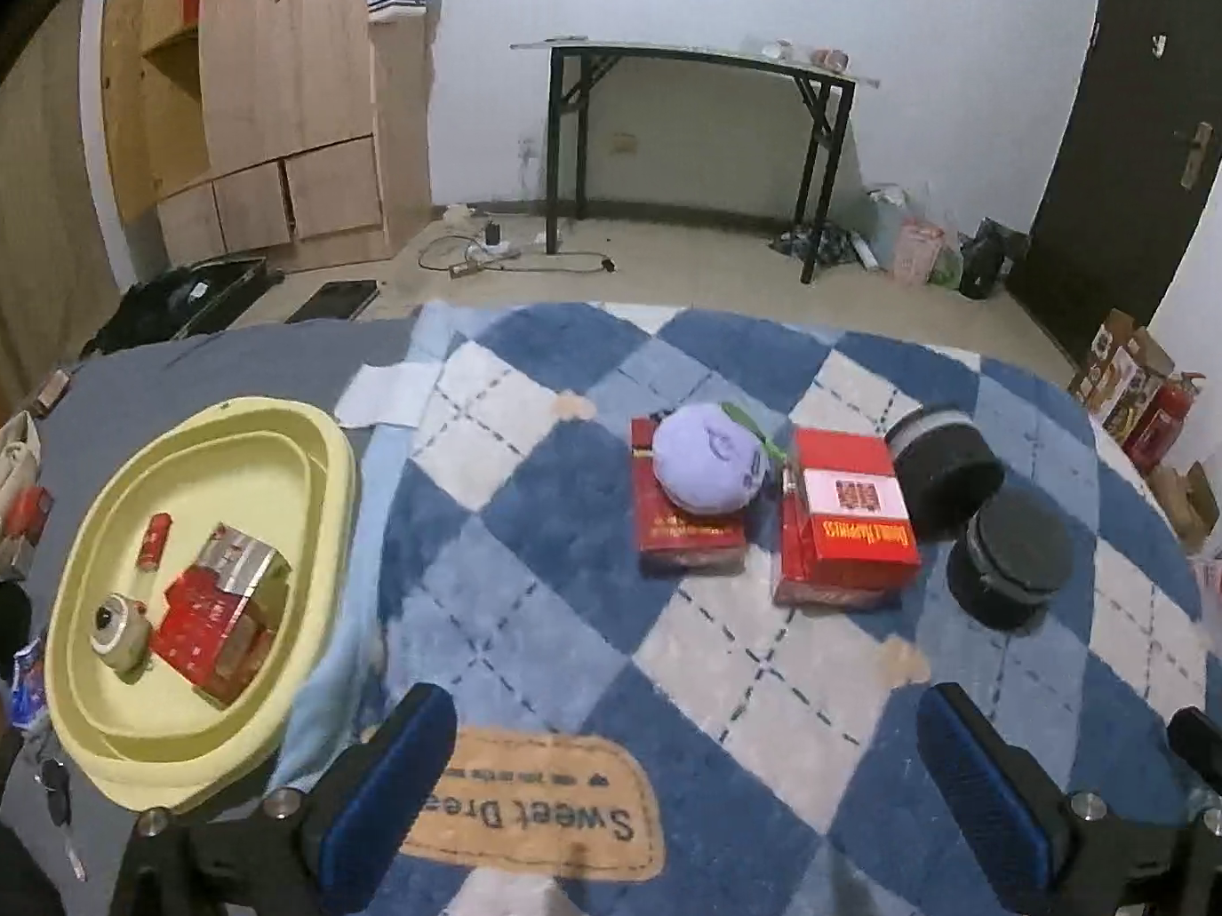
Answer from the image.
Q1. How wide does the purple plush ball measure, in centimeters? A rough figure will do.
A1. roughly 6 centimetres

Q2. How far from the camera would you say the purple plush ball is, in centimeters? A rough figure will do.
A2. roughly 26 centimetres

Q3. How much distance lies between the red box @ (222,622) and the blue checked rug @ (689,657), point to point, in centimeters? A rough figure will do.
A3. roughly 24 centimetres

